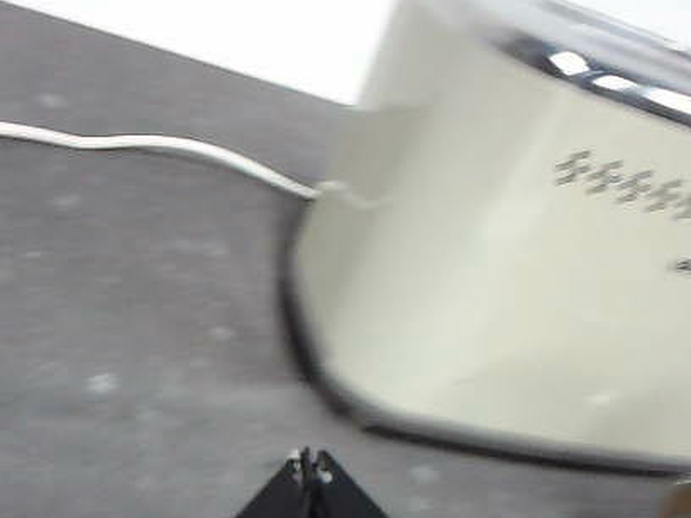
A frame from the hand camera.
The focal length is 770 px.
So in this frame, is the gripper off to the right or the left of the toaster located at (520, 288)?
Left
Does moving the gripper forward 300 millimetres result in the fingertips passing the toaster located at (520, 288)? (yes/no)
Yes
